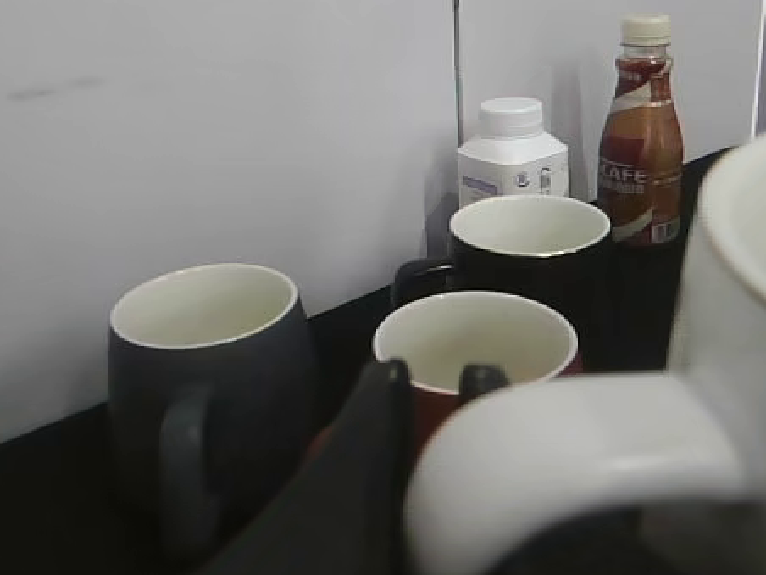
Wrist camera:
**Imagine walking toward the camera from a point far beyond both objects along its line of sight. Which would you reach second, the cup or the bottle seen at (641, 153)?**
The cup.

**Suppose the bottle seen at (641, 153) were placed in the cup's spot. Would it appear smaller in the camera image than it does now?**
No.

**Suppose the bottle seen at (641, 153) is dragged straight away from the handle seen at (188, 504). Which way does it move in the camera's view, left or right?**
Right.

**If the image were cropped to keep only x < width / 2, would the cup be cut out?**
No.

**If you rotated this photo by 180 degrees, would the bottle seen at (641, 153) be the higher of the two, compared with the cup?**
No.

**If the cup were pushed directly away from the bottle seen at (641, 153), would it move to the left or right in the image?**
Left.

